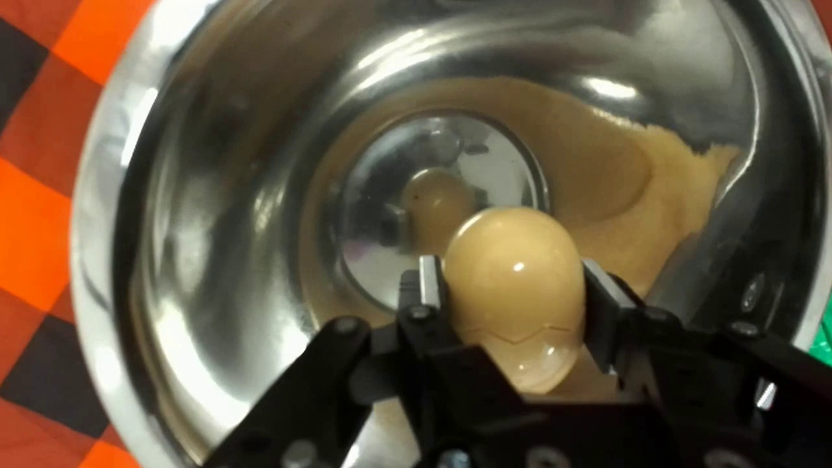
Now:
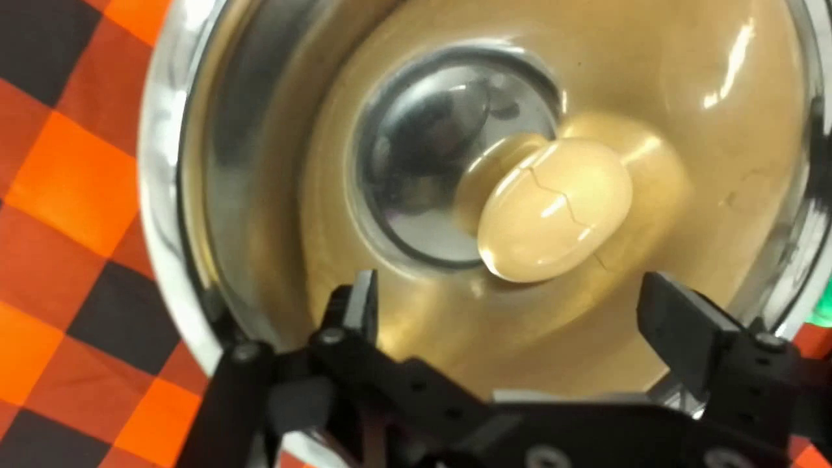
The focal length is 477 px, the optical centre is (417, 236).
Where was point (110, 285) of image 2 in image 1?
[48, 341]
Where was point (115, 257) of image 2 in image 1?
[55, 311]
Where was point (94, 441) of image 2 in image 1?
out of view
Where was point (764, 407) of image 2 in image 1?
on the gripper
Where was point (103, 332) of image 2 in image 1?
[39, 392]
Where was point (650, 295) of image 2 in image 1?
moved
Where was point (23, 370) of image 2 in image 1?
out of view
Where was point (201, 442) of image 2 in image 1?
on the gripper
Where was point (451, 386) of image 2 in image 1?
on the gripper
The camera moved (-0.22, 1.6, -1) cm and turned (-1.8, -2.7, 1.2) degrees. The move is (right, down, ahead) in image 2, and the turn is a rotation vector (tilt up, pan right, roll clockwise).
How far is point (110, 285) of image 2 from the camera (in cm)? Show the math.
In image 1: (48, 341)
Lens distortion: small
With the camera's turn undone = (48, 341) rotated by (1.8, 2.7, -1.2) degrees = (87, 329)
Shift in y = 329 - 285 = 44 px
Pixels from centre = 329 - 236 = 93 px
Depth = (focal length * move down - pixels from centre * move ahead) / shift = (477 * 1.6 - 93 * (-1)) / 44 = (763.2 - (-93)) / 44 = 856.2 / 44 = 19.5 cm
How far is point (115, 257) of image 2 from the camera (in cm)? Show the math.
In image 1: (55, 311)
Lens distortion: small
With the camera's turn undone = (55, 311) rotated by (1.8, 2.7, -1.2) degrees = (92, 301)
Shift in y = 301 - 257 = 44 px
Pixels from centre = 301 - 236 = 65 px
Depth = (focal length * move down - pixels from centre * move ahead) / shift = (477 * 1.6 - 65 * (-1)) / 44 = (763.2 - (-65)) / 44 = 828.2 / 44 = 18.8 cm
